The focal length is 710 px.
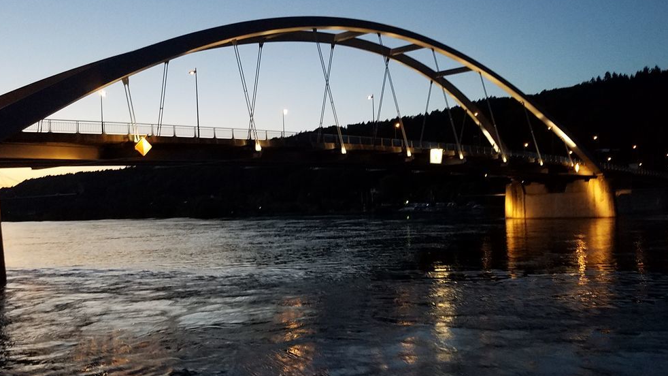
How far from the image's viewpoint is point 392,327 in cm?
1432

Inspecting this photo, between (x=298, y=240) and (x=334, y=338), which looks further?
(x=298, y=240)

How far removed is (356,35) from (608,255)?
2271cm

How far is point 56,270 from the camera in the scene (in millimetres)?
33893

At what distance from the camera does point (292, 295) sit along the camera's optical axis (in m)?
20.7

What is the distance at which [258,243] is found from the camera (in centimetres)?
5152

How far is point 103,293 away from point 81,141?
1060 cm

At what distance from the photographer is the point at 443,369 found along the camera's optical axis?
10.6m

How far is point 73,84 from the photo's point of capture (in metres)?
26.8

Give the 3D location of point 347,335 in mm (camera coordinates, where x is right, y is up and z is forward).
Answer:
(270, -2810, 13642)

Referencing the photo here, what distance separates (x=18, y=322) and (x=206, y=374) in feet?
27.5

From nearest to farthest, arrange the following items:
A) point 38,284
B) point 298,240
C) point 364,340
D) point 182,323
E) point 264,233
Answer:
point 364,340
point 182,323
point 38,284
point 298,240
point 264,233

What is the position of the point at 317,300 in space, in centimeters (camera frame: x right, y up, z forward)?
(-45, -304, 1941)

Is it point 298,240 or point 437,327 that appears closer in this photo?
point 437,327

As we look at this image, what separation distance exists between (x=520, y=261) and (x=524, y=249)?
301 inches

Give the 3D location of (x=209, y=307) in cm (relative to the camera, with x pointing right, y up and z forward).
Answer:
(-323, -309, 1855)

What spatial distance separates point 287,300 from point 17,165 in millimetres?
18375

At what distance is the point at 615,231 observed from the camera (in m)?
52.5

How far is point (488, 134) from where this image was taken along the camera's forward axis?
73.1 metres

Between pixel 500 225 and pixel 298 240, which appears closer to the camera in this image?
pixel 298 240

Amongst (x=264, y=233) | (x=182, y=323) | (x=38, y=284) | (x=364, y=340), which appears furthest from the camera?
(x=264, y=233)

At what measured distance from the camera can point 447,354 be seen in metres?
11.6

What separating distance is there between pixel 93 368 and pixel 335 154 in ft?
118
